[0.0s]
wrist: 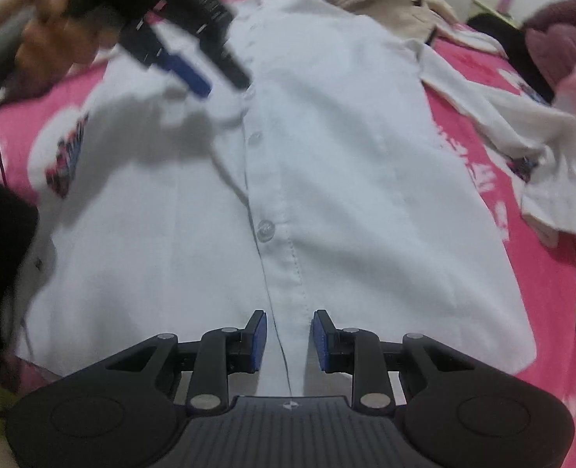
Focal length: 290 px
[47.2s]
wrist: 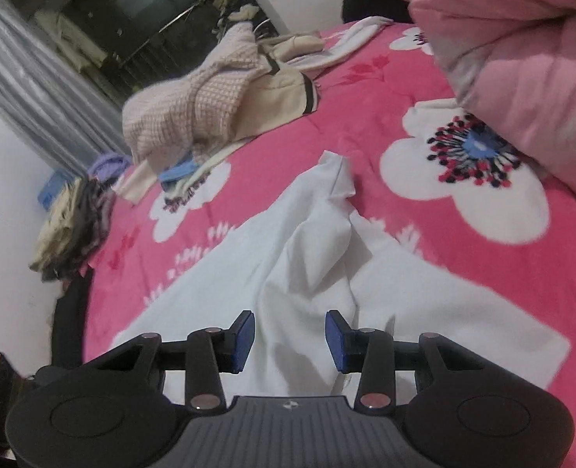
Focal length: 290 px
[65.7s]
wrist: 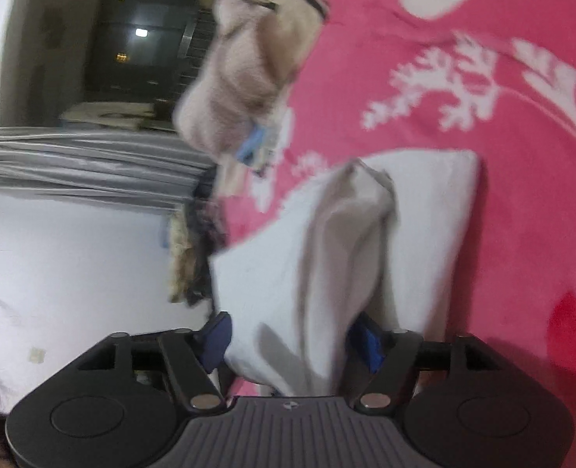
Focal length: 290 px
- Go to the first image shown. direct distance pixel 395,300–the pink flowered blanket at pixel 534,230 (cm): 21
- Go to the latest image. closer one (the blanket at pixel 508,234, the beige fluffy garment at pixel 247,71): blanket
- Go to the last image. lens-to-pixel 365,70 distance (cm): 24
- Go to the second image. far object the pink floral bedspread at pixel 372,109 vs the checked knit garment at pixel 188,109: checked knit garment
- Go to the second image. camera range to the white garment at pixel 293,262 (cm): 21
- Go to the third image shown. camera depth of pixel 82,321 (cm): 130
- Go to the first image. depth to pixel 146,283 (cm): 16
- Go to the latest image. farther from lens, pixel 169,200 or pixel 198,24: pixel 198,24
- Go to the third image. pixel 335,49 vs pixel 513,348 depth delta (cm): 22
